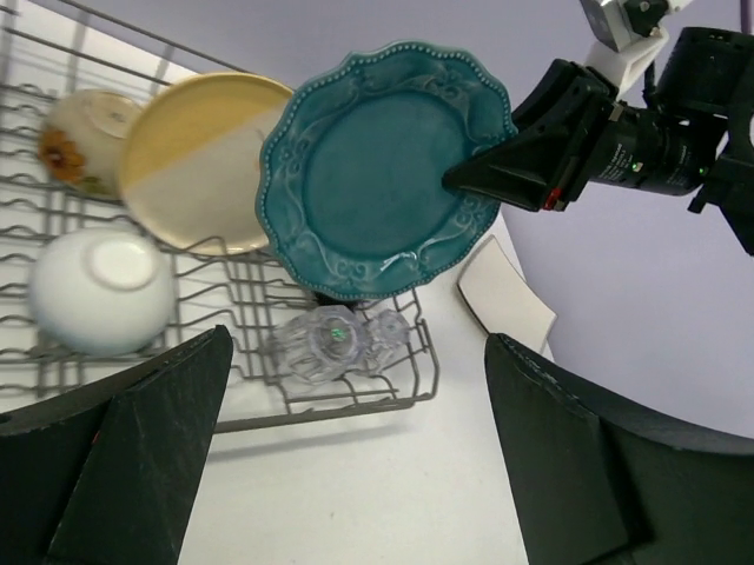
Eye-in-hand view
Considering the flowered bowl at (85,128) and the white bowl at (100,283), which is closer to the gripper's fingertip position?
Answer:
the white bowl
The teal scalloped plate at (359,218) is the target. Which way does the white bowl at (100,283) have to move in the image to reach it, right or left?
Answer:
right
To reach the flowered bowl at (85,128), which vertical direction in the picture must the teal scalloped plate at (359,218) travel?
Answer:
up
